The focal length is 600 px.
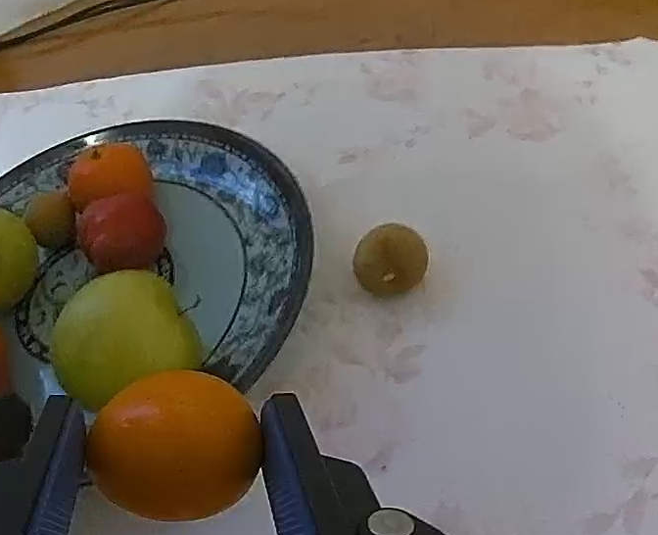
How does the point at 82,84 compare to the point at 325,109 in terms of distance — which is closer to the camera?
the point at 325,109

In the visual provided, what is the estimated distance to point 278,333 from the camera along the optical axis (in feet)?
0.59

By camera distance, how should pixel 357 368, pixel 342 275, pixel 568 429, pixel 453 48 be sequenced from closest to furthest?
pixel 568 429, pixel 357 368, pixel 342 275, pixel 453 48

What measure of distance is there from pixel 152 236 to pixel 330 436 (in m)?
0.10

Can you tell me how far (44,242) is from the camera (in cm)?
22.8

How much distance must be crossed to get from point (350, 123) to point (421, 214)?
0.223ft

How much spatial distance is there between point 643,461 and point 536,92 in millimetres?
176

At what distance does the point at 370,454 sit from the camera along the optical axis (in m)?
0.17

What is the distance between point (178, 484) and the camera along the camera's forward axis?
105 millimetres

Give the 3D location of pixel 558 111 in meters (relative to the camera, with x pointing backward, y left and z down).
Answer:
(-0.256, -0.108, -0.068)

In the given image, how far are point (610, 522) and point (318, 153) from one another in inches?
7.35

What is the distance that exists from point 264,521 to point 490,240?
12.4cm

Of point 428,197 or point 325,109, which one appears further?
point 325,109

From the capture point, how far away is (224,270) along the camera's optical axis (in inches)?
8.55

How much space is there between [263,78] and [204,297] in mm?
152

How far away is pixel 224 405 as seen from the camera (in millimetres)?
111

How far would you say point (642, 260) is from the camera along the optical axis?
0.20m

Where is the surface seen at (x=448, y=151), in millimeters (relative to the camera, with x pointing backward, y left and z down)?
(-250, -52, -48)

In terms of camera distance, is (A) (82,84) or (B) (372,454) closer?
(B) (372,454)

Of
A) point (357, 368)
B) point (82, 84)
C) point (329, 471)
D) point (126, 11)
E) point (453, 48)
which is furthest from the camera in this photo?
point (126, 11)

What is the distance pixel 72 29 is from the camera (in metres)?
0.43

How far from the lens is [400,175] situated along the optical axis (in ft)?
0.80

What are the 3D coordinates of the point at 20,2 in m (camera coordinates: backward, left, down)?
(-0.446, 0.262, -0.239)
